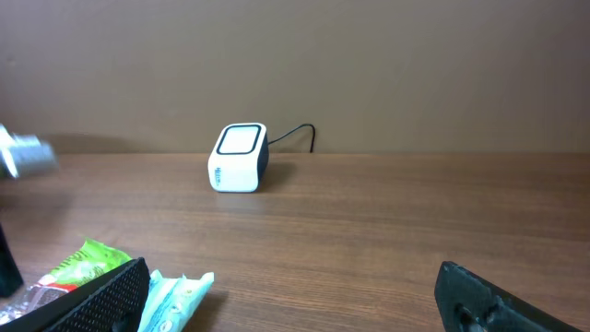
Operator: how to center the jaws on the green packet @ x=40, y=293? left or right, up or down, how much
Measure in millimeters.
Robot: left 259, down 175
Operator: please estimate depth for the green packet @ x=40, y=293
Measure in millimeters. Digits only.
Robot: 303
